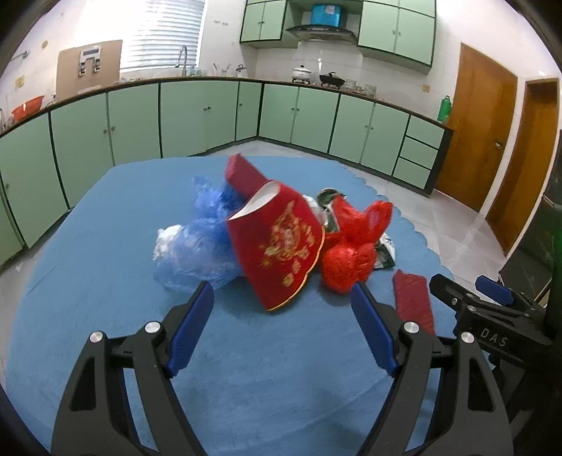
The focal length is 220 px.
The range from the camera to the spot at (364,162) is 7 ft.
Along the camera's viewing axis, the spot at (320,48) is 7 ft out.
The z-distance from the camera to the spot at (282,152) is 7 ft.
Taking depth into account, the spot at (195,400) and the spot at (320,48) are 10 ft apart.
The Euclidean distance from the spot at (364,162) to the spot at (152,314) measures 7 ft.
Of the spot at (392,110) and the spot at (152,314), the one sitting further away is the spot at (392,110).
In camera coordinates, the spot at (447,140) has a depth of 5 ft.
